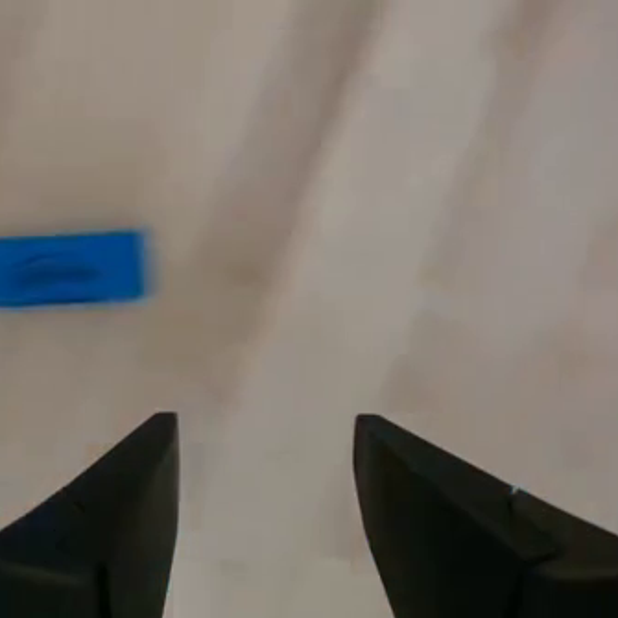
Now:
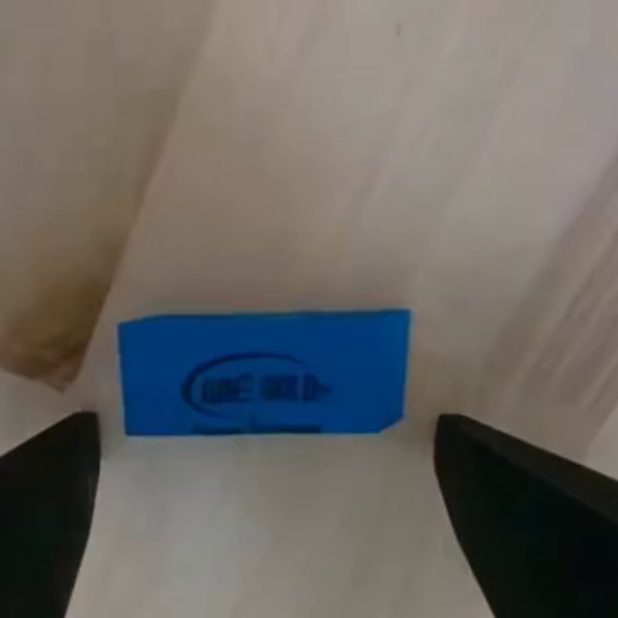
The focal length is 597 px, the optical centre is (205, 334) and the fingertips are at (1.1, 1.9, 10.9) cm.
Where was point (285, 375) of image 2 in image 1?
[72, 267]
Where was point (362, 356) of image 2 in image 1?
[115, 256]
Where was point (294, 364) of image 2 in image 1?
[77, 261]
